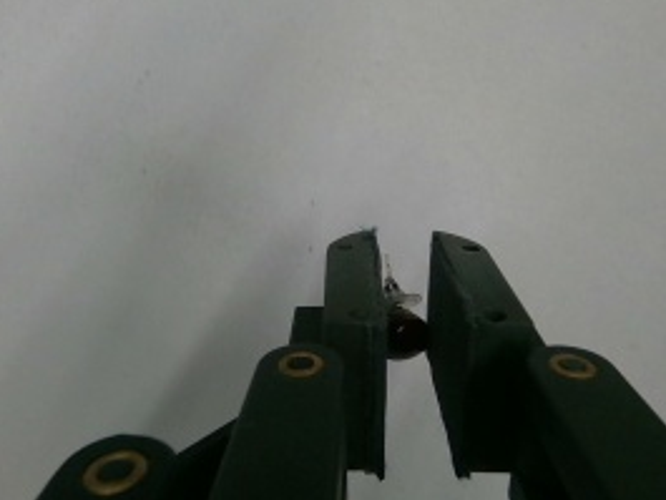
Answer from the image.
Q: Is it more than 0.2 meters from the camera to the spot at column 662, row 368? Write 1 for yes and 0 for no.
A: 0
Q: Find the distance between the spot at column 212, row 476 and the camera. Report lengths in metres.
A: 0.066 meters
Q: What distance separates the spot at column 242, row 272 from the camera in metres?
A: 0.148 meters
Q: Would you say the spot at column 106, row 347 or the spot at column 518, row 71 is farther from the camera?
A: The spot at column 518, row 71
